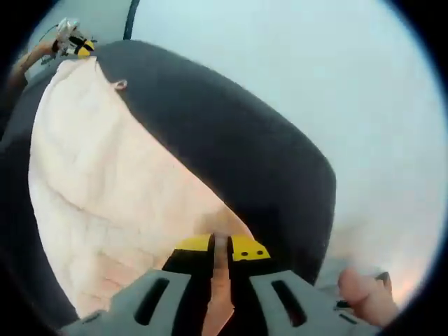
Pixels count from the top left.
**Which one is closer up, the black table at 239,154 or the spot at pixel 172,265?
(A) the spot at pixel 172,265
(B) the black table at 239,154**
(A)

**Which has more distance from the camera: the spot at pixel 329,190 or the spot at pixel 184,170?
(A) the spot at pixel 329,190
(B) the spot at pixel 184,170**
(A)

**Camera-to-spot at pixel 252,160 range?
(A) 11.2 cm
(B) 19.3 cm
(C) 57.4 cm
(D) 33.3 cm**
(B)

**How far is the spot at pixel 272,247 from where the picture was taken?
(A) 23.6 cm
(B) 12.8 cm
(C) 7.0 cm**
(B)

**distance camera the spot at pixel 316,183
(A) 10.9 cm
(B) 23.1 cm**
(B)

